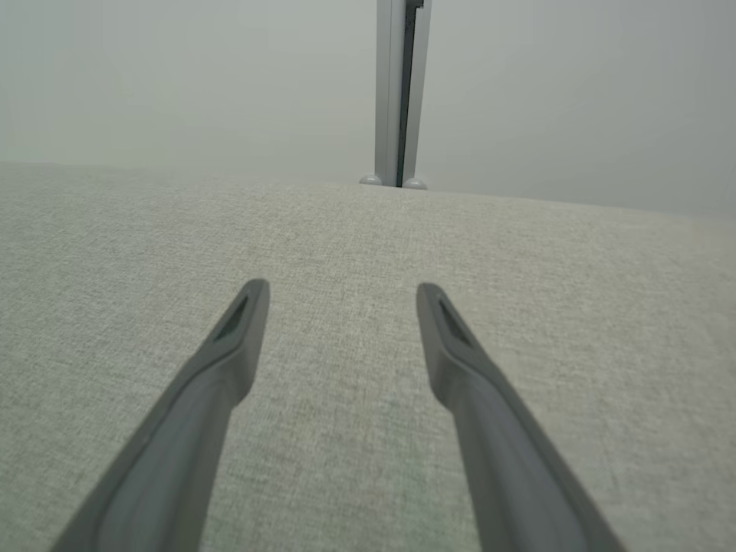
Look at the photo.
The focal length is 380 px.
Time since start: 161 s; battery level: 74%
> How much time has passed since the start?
161 s
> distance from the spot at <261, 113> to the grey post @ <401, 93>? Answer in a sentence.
The direct distance between the spot at <261, 113> and the grey post @ <401, 93> works out to 21.9 cm.
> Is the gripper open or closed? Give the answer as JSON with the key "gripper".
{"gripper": "open"}
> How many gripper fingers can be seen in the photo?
Two gripper fingers can be seen.
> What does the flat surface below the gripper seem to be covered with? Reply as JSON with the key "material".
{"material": "fabric"}
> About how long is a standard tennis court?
A standard tennis court is about 23.8 metres (78 feet) long.
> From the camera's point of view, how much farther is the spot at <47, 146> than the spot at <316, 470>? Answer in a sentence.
How much farther the spot at <47, 146> is than the spot at <316, 470> from the camera: 59.1 cm.
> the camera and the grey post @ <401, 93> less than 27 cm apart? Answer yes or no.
no
